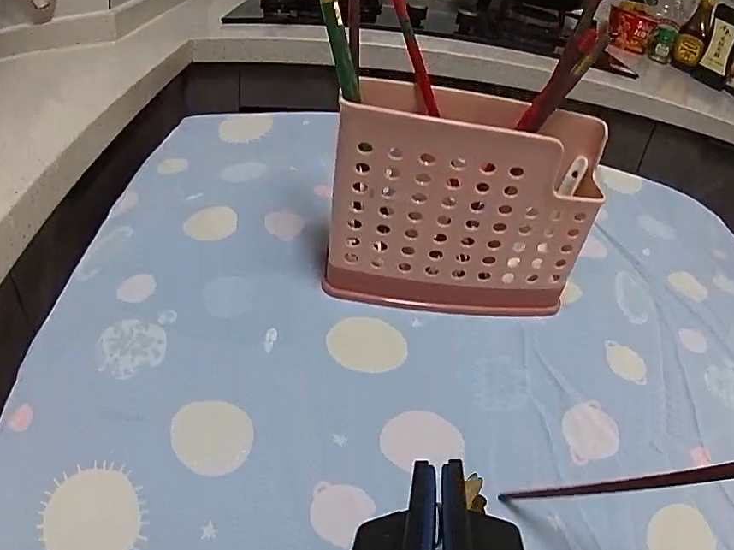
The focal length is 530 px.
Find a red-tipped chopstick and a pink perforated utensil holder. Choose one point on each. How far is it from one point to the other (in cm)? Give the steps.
Red-tipped chopstick: at (401, 4), depth ≈ 29.3 cm
Pink perforated utensil holder: at (448, 213), depth ≈ 32.9 cm
Difference across the image ≈ 14.1 cm
Depth difference = 32.9 − 29.3 = 3.6 cm
Straight-line distance = √(difference across the image² + depth difference²) = √(14.1² + 3.6²) = 14.6 cm
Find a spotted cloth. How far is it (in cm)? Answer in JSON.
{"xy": [202, 433], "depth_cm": 27.3}
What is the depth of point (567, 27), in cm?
96.6
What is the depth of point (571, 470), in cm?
30.4
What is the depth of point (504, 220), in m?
0.337
